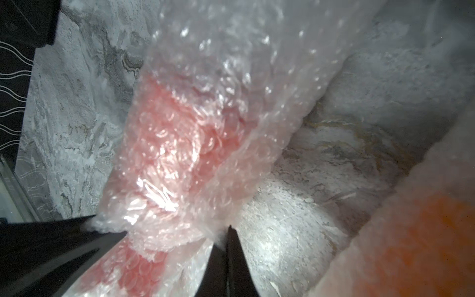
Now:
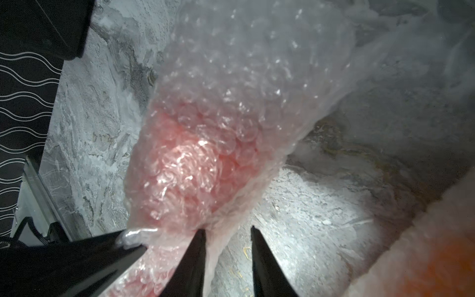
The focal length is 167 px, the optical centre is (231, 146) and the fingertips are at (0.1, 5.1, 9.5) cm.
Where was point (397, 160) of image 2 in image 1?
[379, 129]
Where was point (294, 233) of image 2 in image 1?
[276, 214]
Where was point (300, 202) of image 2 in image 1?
[281, 181]
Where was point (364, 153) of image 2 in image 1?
[345, 123]
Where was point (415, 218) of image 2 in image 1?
[397, 184]
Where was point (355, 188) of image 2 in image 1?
[337, 162]
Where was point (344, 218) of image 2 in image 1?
[326, 194]
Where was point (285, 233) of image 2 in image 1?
[267, 215]
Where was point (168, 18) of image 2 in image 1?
out of view
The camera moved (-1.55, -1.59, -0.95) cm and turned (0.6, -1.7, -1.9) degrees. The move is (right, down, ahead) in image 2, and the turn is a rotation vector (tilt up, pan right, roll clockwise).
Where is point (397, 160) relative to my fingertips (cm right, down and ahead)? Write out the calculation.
Same point in image 1: (379, 129)
Lens distortion: small
With the camera's turn undone = (379, 129) rotated by (-0.6, 1.7, 1.9) degrees = (388, 135)
Parallax in y = 135 - 160 = -25 px
Pixels from centre = 135 - 146 = -11 px
Depth = (focal length * move down - pixels from centre * move ahead) / parallax = (167 * (-1.59) - (-11) * (-0.95)) / (-25) = (-265.53 - 10.45) / (-25) = -275.98 / (-25) = 11.0 cm
Right of the camera = (x - centre x) * depth / focal length = (397 - 231) * 11.0 / 167 = 10.9 cm
Down from the camera = (y - centre y) * depth / focal length = (160 - 146) * 11.0 / 167 = 0.9 cm
From the fingertips = (right, down, depth) - fingertips = (10.9, 0.9, 11.0) - (0.1, 5.1, 9.5) = (10.8, -4.2, 1.5) cm
Would the fingertips close on that exact spot? no
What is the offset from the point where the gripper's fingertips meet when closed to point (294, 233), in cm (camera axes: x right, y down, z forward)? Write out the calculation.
Same point in image 1: (276, 214)
Lens distortion: small
With the camera's turn undone = (276, 214) rotated by (-0.6, 1.7, 1.9) degrees = (279, 218)
Parallax in x = 279 - 294 = -15 px
Pixels from centre = 279 - 231 = 48 px
Depth = (focal length * move right - pixels from centre * move ahead) / parallax = (167 * (-1.55) - 48 * (-0.95)) / (-15) = (-258.85 - (-45.6)) / (-15) = -213.25 / (-15) = 14.2 cm
Right of the camera: about 5.4 cm
Down from the camera: about 7.0 cm
From the fingertips = (right, down, depth) - fingertips = (5.4, 7.0, 14.2) - (0.1, 5.1, 9.5) = (5.3, 1.9, 4.7) cm
Would the fingertips close on that exact spot? no
